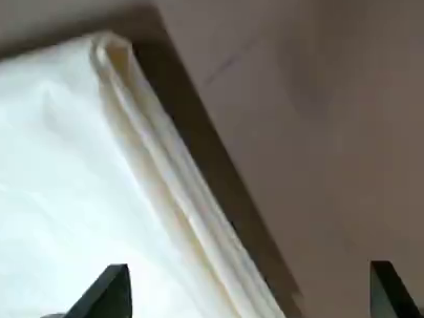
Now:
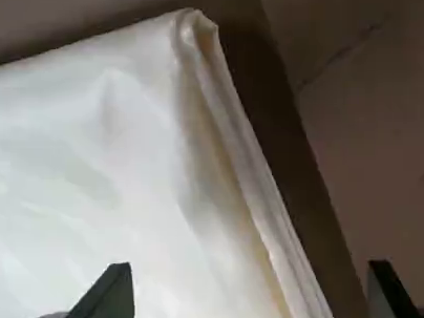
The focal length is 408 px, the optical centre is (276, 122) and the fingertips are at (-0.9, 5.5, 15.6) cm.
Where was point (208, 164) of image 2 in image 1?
[130, 153]
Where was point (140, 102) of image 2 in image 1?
[71, 107]
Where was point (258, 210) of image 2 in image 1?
[176, 185]
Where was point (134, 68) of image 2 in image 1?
[63, 80]
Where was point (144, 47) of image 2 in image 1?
[68, 64]
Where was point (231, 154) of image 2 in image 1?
[149, 146]
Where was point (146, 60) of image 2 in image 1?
[71, 74]
